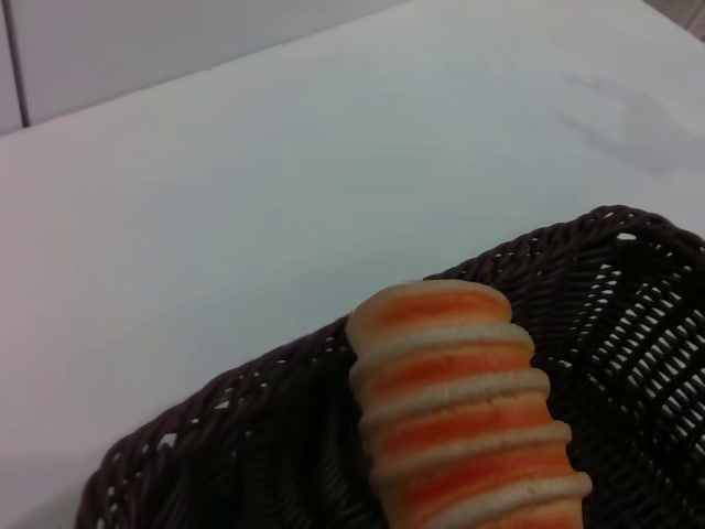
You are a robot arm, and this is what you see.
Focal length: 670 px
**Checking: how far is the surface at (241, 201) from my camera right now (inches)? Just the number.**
15.7

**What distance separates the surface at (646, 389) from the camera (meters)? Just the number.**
0.341

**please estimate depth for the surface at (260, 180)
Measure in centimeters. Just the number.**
41.3

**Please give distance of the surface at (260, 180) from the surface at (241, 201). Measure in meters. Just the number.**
0.022

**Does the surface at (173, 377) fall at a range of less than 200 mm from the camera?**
Nope

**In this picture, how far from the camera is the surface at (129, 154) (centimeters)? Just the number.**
40.1

